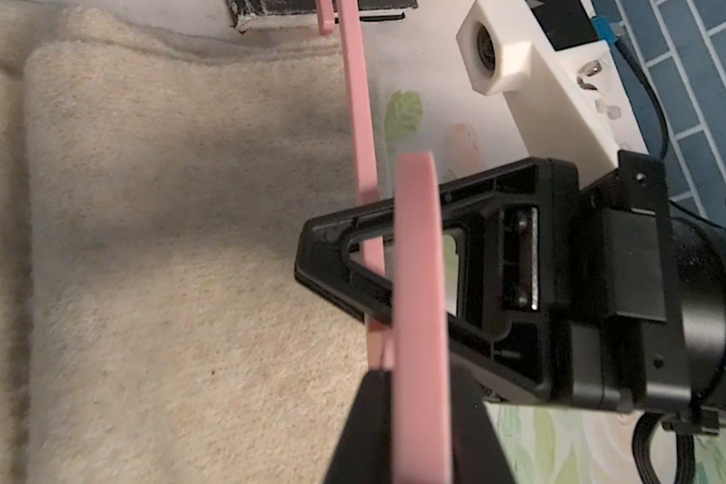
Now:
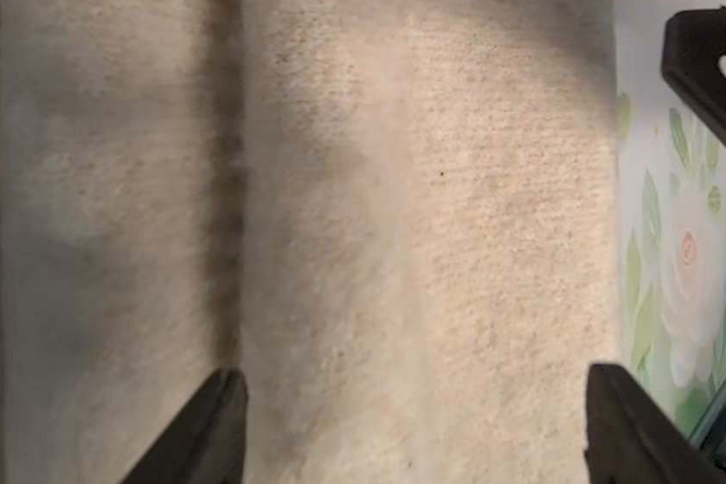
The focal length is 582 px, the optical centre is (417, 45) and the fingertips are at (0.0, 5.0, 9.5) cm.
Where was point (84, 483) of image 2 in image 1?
out of view
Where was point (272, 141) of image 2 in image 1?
[38, 372]
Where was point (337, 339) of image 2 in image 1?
out of view
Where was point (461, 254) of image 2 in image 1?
[237, 436]
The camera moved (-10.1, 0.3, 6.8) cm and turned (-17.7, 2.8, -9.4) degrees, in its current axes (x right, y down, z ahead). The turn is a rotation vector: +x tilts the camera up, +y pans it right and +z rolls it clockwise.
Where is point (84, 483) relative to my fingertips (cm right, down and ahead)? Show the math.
Same point in image 1: out of view, so can't triangulate
Estimated depth ≈ 10.4 cm
Right of the camera ≈ -5.9 cm
Down from the camera ≈ 7.3 cm
Offset = (right, down, depth) − fingertips = (-5.9, 7.3, 10.4) − (0.0, 5.0, 9.5) = (-5.9, 2.3, 0.9) cm
Is that point where the fingertips would close? no
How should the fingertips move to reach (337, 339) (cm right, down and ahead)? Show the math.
Same point in image 1: out of view, so can't triangulate
Estimated depth ≈ 12.1 cm
Right of the camera ≈ -1.6 cm
Down from the camera ≈ 5.7 cm
Offset = (right, down, depth) − fingertips = (-1.6, 5.7, 12.1) − (0.0, 5.0, 9.5) = (-1.6, 0.7, 2.6) cm
Is that point where the fingertips would close? no
